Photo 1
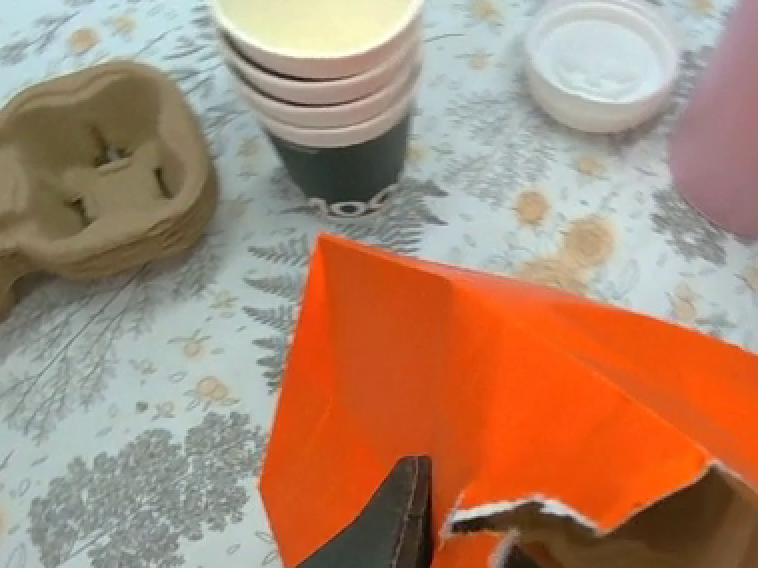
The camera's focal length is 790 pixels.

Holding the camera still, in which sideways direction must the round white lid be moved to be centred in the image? Left
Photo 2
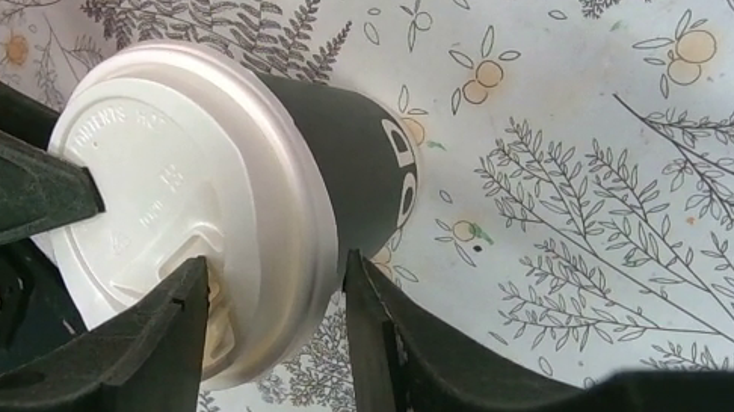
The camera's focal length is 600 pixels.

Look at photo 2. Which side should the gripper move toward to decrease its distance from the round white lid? Left
